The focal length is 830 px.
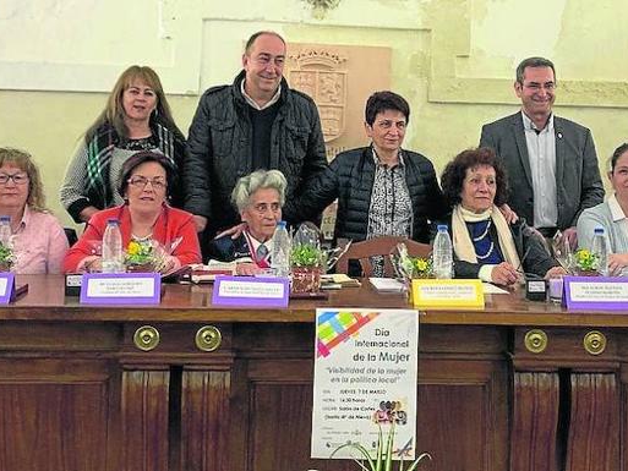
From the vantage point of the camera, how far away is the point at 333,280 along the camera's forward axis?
9.17 ft

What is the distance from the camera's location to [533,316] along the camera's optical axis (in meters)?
2.20

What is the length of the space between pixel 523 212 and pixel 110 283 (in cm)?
225

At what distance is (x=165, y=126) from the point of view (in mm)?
3702

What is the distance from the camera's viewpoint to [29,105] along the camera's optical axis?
195 inches

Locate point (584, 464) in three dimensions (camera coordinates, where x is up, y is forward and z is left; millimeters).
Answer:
(-628, 2270, -743)

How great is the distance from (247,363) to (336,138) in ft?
9.61

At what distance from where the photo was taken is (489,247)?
320cm

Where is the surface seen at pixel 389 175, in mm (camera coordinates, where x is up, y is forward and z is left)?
(252, 3493, -319)

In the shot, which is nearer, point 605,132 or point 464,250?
point 464,250

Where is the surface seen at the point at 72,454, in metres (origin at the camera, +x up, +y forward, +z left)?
(-0.59, 2.26, 0.65)

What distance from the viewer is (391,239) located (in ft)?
10.6

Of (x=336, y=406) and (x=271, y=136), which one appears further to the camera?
(x=271, y=136)

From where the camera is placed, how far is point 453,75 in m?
5.06

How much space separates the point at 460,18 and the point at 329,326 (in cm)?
334

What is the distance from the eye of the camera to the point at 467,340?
2.30 m

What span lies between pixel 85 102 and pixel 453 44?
224 cm

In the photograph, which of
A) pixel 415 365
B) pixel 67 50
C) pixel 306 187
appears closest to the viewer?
pixel 415 365

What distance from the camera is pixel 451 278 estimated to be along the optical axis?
2.57m

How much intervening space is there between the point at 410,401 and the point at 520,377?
31 centimetres

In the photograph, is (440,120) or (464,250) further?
(440,120)

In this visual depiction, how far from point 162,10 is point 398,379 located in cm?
338

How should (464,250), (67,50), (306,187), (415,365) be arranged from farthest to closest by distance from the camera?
(67,50) → (306,187) → (464,250) → (415,365)
